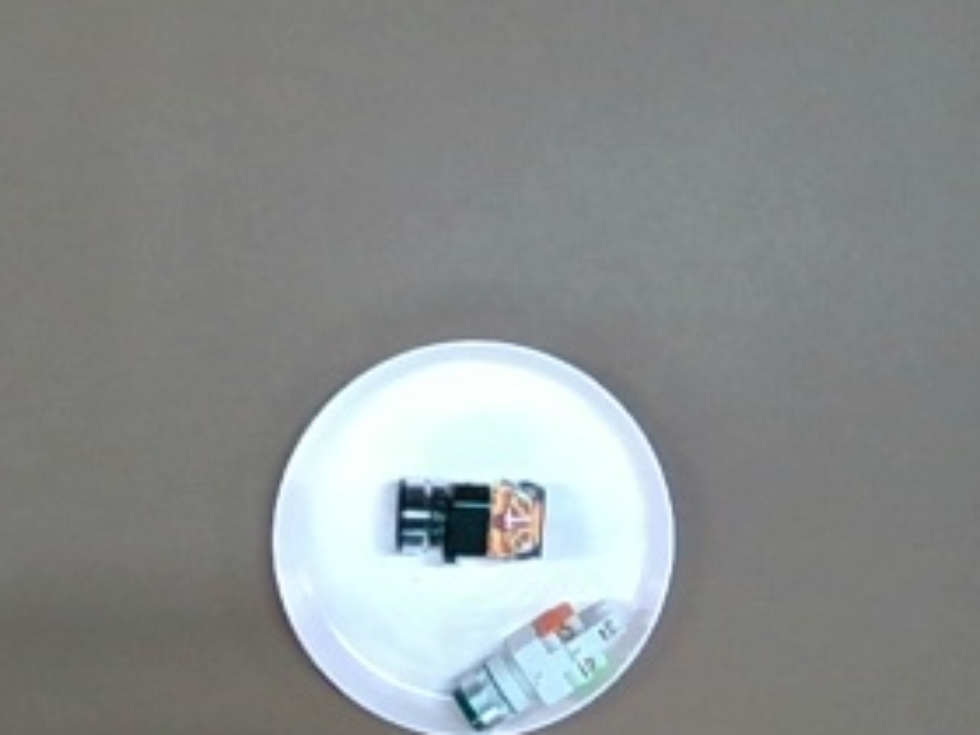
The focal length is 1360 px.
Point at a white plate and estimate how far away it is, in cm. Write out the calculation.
Location: (393, 624)
Endpoints: (274, 540), (673, 540)
Apparent size = 673 - 274 = 399 px
Real size ≈ 18.6 cm
Distance from the camera = focal length · real size / apparent size = 1360 · 18.6 / 399 = 63.4 cm
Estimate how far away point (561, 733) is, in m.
0.650
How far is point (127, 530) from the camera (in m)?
0.647
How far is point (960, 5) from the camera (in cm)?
61.5
